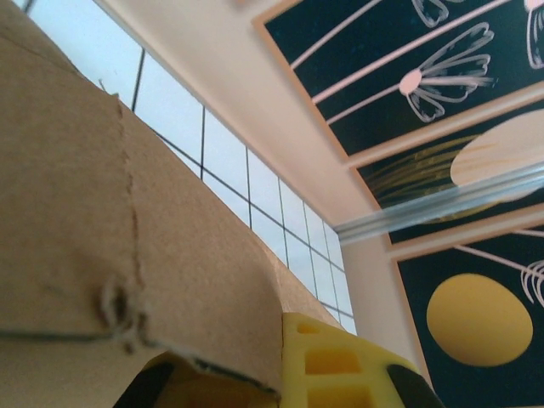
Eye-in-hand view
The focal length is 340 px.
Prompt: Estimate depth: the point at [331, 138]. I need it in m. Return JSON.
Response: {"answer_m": 0.574}

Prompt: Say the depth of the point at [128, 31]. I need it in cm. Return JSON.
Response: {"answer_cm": 35.2}

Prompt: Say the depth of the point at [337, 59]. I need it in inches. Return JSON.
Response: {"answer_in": 17.3}

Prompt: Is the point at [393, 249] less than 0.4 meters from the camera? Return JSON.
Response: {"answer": false}

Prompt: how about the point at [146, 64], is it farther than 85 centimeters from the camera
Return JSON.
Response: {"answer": false}

